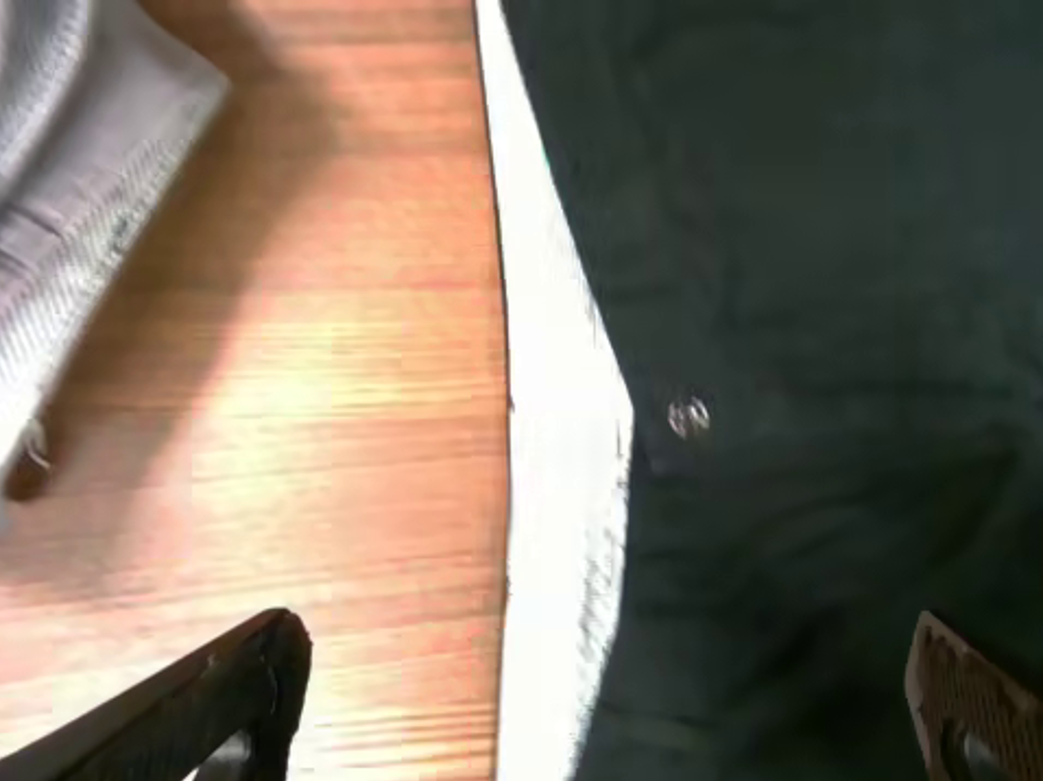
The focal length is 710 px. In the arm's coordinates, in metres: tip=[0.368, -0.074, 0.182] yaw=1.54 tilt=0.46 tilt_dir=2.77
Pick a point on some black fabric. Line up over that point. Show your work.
Black fabric: at (939, 210)
Where the gripper would land: (532, 463)
Gap right in the picture ≈ 0.169 m
Gap up in the picture ≈ 0.107 m
Picture right, in the arm's axes = (cos(yaw), sin(yaw)) = (cos(1.54), sin(1.54)) = (0.031, 1.000)
Picture up, in the arm's axes = (-sin(yaw), cos(yaw)) = (-1.000, 0.031)
Move = gap right * picture right + gap up * picture up = 0.169 * (0.031, 1.000) + 0.107 * (-1.000, 0.031) = (-0.102, 0.172) m
New position = tip + move = (0.368, -0.074) + (-0.102, 0.172) = (0.266, 0.098) m
Distance to move = sqrt((-0.102)^2 + 0.172^2) = 0.200 m
Lined up already (within 0.02 m)? 0.200 >= 0.02, so no
